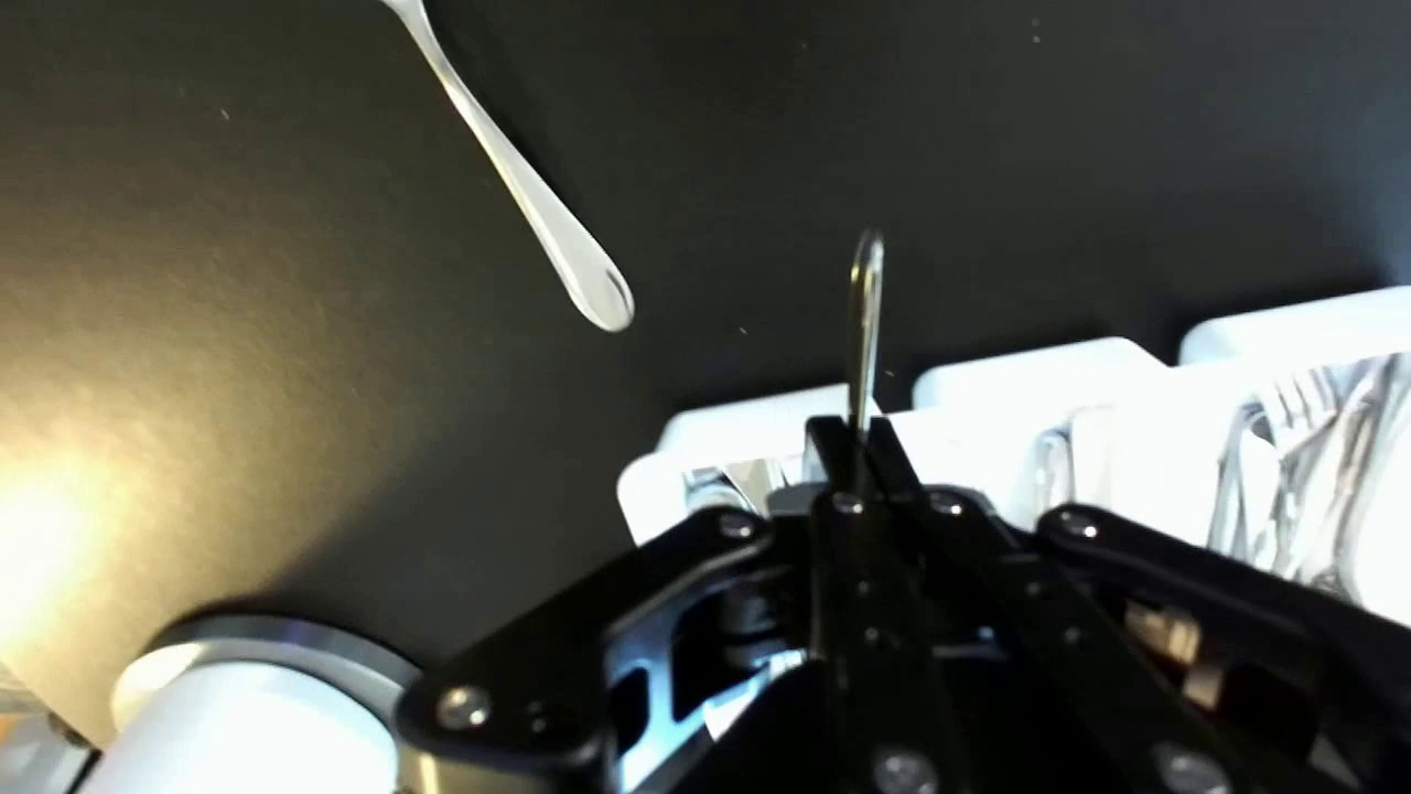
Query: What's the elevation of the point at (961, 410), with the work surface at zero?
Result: 5 centimetres
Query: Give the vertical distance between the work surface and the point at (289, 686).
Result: 3 centimetres
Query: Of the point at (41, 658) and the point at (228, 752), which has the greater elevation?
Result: the point at (228, 752)
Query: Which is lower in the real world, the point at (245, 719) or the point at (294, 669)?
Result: the point at (294, 669)
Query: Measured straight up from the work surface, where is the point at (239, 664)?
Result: 2 centimetres
